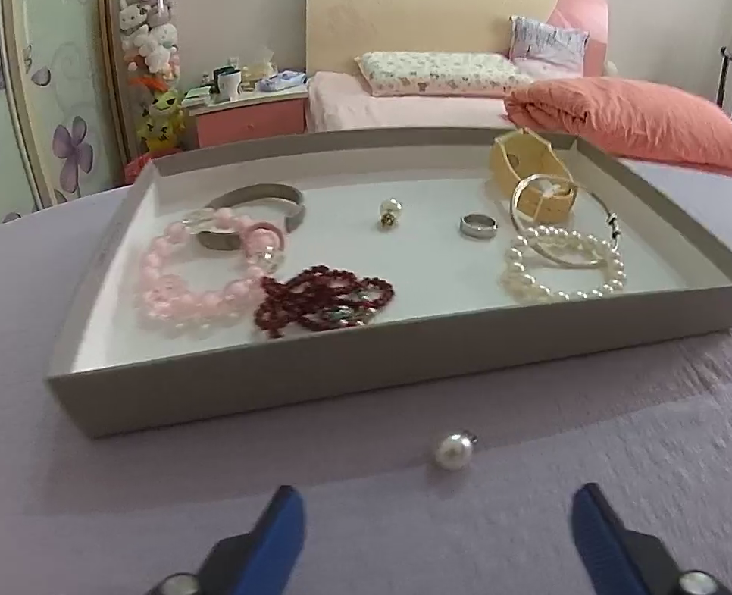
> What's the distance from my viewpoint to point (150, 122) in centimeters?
176.1 centimeters
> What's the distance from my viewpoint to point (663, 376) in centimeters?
17.4 centimeters
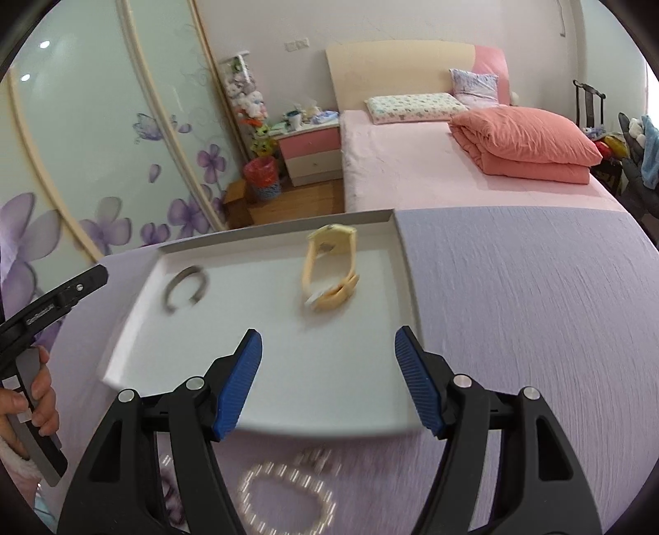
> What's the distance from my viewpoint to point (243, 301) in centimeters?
25.3 centimeters
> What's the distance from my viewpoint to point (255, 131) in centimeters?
173.3 centimeters
